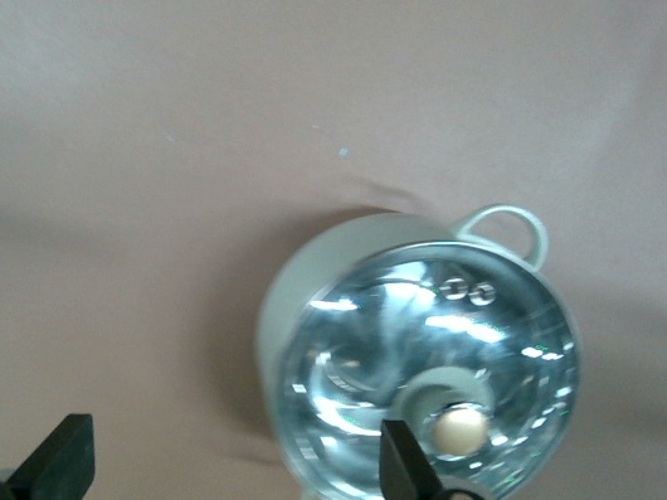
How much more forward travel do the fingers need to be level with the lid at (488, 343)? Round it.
9 inches
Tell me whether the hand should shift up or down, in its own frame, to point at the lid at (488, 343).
down
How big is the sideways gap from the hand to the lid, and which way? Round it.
right: 8 inches
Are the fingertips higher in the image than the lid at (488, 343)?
no
